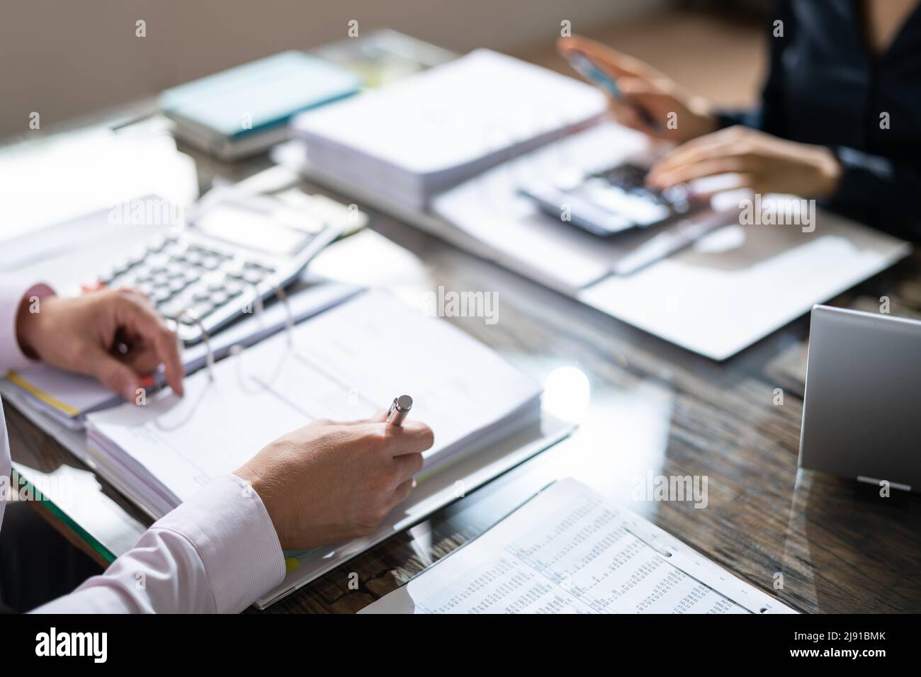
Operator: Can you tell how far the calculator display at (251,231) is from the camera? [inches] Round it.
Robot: 48 in
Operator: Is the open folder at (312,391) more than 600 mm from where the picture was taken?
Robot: Yes
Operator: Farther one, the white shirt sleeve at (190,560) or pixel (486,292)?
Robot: Pixel (486,292)
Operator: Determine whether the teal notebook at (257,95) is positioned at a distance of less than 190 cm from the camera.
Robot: Yes
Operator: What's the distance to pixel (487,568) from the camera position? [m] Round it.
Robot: 0.93 m
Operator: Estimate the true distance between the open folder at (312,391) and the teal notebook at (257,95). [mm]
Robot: 519 mm
